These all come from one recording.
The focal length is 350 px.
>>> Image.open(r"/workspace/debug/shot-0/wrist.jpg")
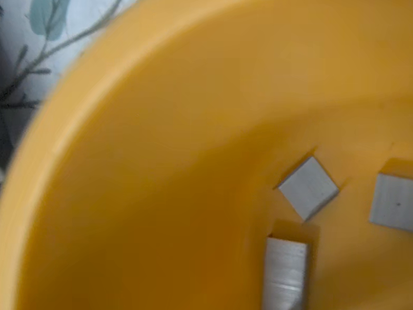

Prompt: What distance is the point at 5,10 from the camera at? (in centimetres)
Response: 14.9

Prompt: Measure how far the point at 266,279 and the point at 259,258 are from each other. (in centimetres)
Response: 0.6

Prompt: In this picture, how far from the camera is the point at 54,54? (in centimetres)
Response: 14.0

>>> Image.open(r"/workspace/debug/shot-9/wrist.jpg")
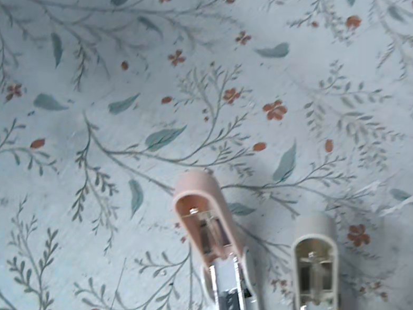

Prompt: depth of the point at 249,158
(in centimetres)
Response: 25.3

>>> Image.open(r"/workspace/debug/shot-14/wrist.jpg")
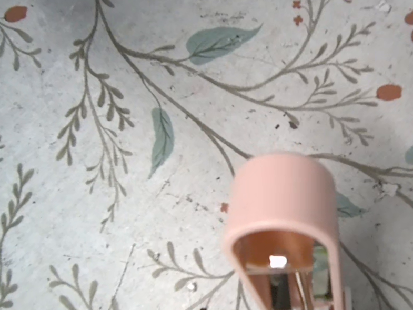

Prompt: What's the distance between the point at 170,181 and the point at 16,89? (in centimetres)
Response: 8.3

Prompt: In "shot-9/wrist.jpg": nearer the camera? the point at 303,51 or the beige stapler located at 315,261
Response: beige stapler located at 315,261

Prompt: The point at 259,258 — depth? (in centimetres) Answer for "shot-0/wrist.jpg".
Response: 9.9

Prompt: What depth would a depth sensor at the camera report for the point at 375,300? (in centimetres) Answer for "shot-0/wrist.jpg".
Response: 8.7

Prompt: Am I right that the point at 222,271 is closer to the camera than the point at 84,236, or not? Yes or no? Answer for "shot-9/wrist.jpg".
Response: Yes.

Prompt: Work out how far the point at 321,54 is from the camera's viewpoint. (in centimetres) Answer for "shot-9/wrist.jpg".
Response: 26.8

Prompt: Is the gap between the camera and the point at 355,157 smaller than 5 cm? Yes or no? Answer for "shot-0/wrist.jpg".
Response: No.

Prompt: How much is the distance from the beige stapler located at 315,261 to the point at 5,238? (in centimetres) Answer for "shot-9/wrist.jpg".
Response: 22.6

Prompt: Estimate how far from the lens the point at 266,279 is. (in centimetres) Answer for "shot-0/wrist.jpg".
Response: 9.7

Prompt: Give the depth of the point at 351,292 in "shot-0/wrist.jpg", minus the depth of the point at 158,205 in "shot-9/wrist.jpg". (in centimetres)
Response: -17.0

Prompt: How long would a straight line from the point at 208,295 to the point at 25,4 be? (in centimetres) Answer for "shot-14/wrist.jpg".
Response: 14.9

